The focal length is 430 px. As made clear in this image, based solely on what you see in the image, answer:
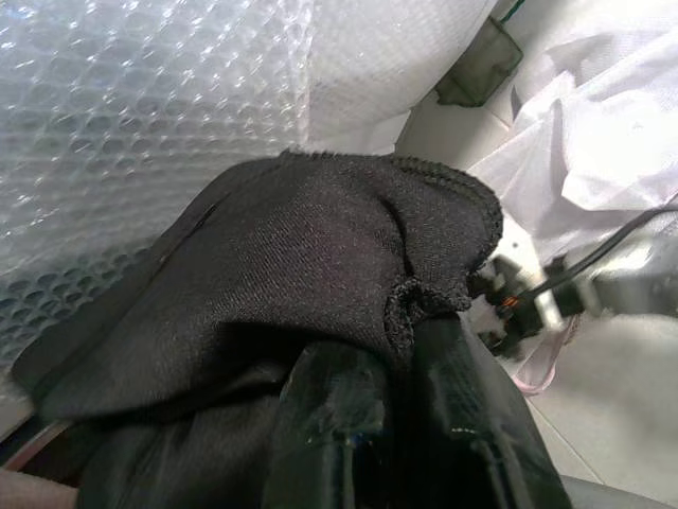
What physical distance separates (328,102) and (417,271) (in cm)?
25.0

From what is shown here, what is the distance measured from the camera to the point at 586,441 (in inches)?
20.99

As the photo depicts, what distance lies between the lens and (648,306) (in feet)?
0.887

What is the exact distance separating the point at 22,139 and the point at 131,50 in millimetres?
44

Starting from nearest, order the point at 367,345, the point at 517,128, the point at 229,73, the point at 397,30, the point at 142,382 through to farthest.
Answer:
the point at 367,345 < the point at 142,382 < the point at 229,73 < the point at 397,30 < the point at 517,128

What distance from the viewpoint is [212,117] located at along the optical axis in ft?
0.531

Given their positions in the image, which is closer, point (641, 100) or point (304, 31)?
point (304, 31)

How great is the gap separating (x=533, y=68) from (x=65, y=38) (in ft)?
1.631

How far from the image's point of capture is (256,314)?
0.072 metres

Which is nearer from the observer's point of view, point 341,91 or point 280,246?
point 280,246

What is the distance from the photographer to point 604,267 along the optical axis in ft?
0.942

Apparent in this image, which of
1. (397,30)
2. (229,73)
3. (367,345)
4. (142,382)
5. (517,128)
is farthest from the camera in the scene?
(517,128)

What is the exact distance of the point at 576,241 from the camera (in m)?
0.424

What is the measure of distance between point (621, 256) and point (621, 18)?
0.869ft

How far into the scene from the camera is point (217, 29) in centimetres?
14.3

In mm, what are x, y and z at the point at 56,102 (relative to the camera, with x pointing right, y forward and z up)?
(-86, 131, 46)

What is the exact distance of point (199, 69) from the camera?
0.148 meters

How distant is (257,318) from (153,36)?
10.8 centimetres

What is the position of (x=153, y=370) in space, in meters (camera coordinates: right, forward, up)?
(-0.038, 0.088, -0.023)

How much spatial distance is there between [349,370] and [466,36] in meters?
0.382

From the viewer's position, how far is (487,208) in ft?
0.282

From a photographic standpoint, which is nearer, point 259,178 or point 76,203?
point 259,178

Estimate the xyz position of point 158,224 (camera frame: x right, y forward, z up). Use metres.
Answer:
(-0.082, 0.196, 0.014)
